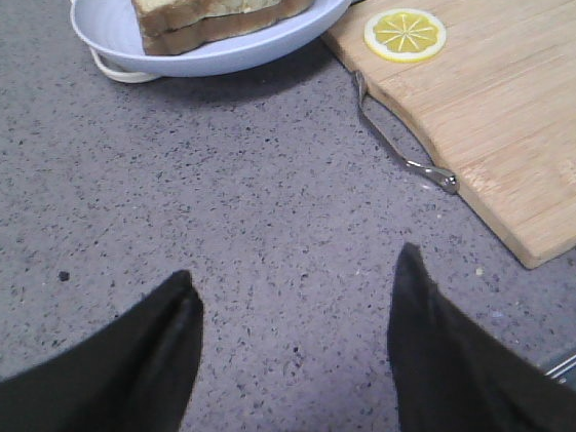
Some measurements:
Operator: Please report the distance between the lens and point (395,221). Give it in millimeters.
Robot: About 292mm.
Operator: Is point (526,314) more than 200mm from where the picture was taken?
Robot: Yes.
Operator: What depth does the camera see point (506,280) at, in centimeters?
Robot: About 27.1cm.
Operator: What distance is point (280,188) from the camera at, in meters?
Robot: About 0.311m.
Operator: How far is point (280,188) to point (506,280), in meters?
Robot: About 0.139m.
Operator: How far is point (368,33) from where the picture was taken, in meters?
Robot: About 0.371m.
